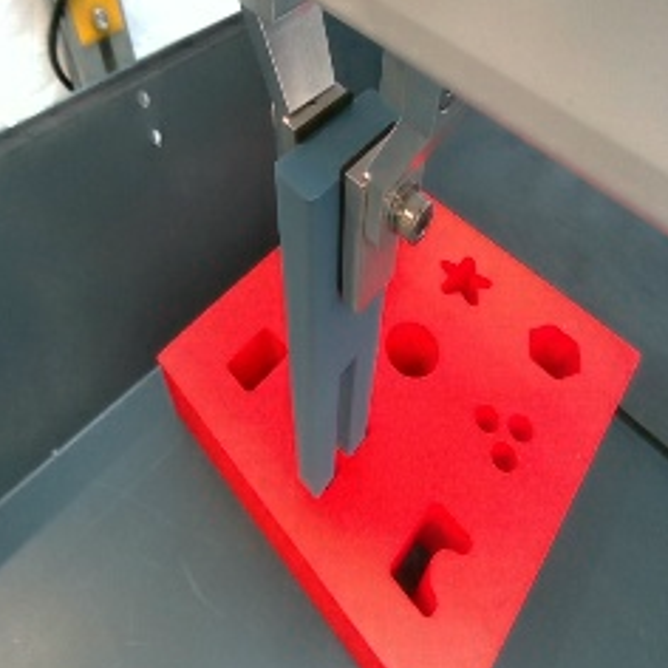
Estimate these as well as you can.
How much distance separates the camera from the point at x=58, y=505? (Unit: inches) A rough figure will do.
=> 11
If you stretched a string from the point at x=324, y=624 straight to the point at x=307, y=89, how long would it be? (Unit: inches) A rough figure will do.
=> 9
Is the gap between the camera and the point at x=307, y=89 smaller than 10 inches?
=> yes
